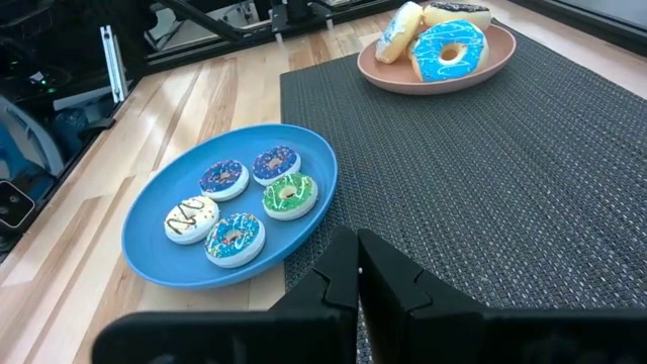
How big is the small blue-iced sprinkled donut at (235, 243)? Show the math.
True size ~ 4.7 cm
Opposite edges: (214, 262), (257, 218)
Size in the image = sqrt((257 - 214)**2 + (262 - 218)**2) = 62 px
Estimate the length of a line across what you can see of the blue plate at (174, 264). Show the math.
True size ~ 18.9 cm
Opposite edges: (126, 260), (334, 156)
Size in the image = sqrt((334 - 126)**2 + (260 - 156)**2) = 233 px
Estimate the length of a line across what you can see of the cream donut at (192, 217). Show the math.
True size ~ 4.8 cm
Opposite edges: (171, 240), (211, 200)
Size in the image = sqrt((211 - 171)**2 + (240 - 200)**2) = 57 px
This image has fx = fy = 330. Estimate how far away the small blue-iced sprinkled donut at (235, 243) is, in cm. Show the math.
Distance from the camera = focal length * true size / size in the image = 330 * 4.7 / 62 = 25.0 cm
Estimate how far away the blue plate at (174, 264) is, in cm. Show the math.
Distance from the camera = focal length * true size / size in the image = 330 * 18.9 / 233 = 26.8 cm
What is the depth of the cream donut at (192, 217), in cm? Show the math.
Distance from the camera = focal length * true size / size in the image = 330 * 4.8 / 57 = 27.8 cm
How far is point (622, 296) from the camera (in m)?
0.186
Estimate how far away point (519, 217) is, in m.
0.240
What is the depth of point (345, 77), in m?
0.484
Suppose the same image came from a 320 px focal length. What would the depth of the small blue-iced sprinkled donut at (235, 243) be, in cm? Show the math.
Distance from the camera = focal length * true size / size in the image = 320 * 4.7 / 62 = 24.3 cm
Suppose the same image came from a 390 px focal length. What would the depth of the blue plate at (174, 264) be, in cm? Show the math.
Distance from the camera = focal length * true size / size in the image = 390 * 18.9 / 233 = 31.6 cm
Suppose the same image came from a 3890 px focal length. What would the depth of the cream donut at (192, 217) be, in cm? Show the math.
Distance from the camera = focal length * true size / size in the image = 3890 * 4.8 / 57 = 327.6 cm
